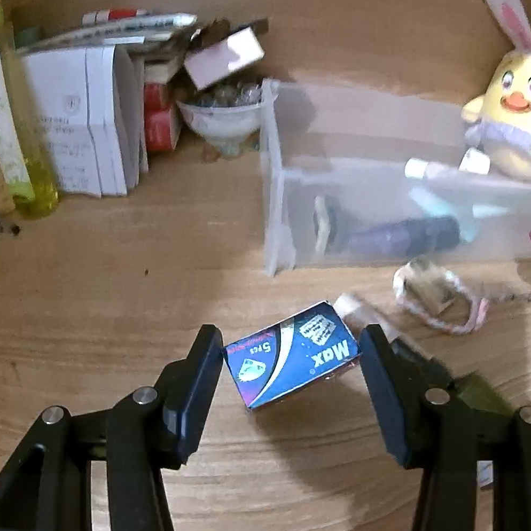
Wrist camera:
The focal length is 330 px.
Operator: So how long's the small blue box? (Unit: m) Roughly is fine. Digits only.
Robot: 0.05
